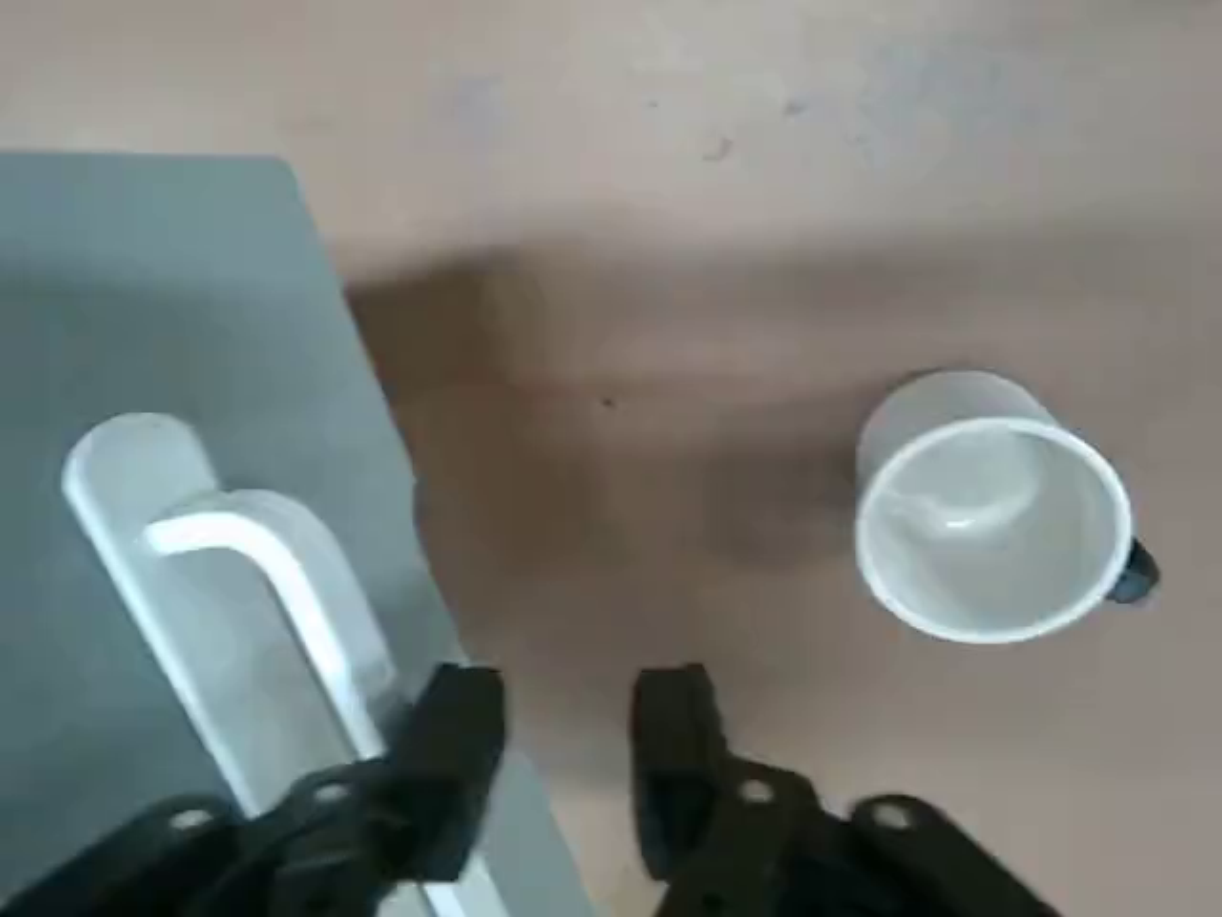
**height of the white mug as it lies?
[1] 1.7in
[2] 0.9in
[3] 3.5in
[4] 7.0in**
[3]

